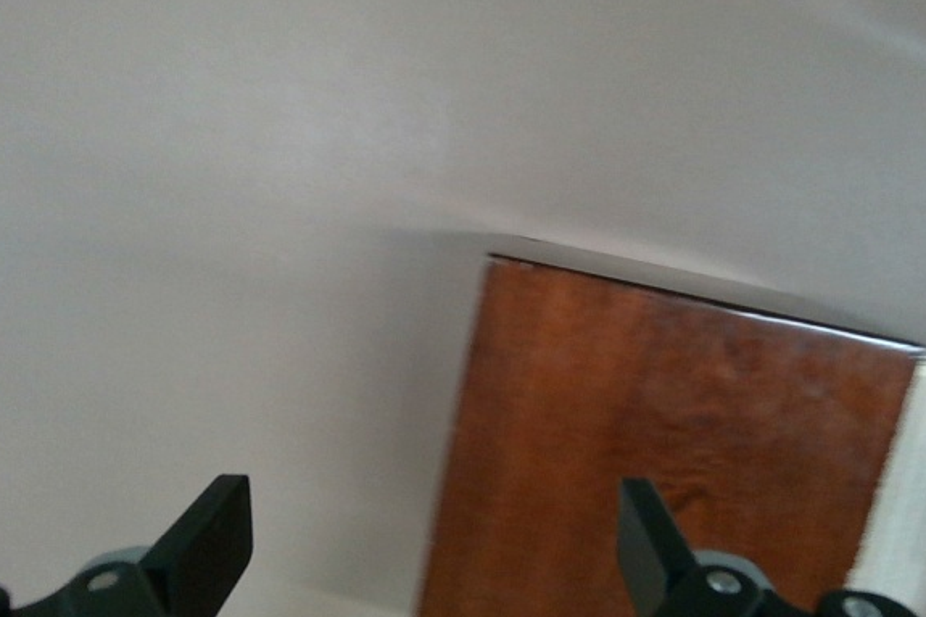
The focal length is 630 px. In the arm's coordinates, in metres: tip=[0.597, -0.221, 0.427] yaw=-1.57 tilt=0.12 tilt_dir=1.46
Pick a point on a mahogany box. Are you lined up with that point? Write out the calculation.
Mahogany box: at (678, 430)
Where the gripper would land: (502, 347)
Gap right in the image ≈ 0.106 m
Gap up in the image ≈ -0.051 m
Image right, in the arm's axes = (cos(yaw), sin(yaw)) = (cos(-1.57), sin(-1.57)) = (0.001, -1.000)
Image up, in the arm's axes = (-sin(yaw), cos(yaw)) = (1.000, 0.001)
Move = gap right * image right + gap up * image up = 0.106 * (0.001, -1.000) + (-0.051) * (1.000, 0.001) = (-0.051, -0.106) m
Target = tip + move = (0.597, -0.221) + (-0.051, -0.106) = (0.546, -0.327) m
Length of the move = sqrt((-0.051)^2 + (-0.106)^2) = 0.118 m
Lined up (within 0.02 m)? 0.118 >= 0.02, so no
